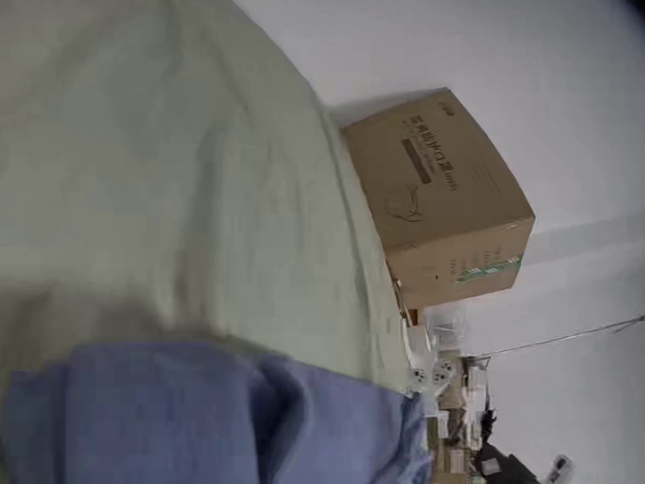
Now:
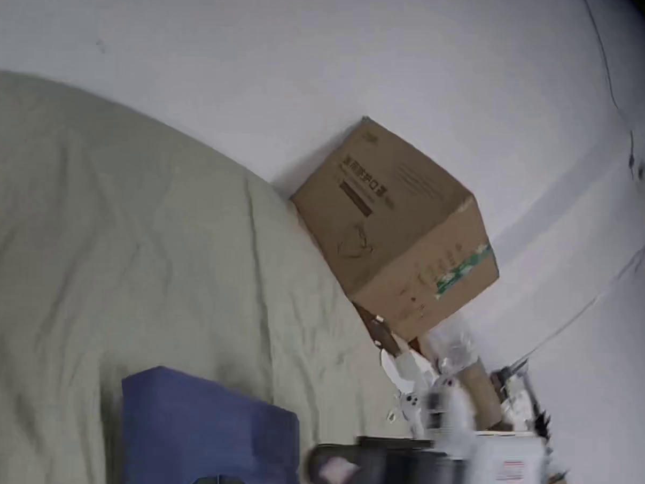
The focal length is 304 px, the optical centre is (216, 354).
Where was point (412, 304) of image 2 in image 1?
[432, 281]
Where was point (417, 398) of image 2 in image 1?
[423, 377]
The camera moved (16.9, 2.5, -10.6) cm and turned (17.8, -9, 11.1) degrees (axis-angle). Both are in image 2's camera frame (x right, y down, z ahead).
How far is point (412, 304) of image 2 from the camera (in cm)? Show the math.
Same point in image 1: (432, 281)
Lens distortion: too large to triangulate
Estimated depth ~ 90.8 cm
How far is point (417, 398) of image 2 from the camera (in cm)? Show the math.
Same point in image 1: (423, 377)
Lens distortion: too large to triangulate
Estimated depth ~ 69.2 cm
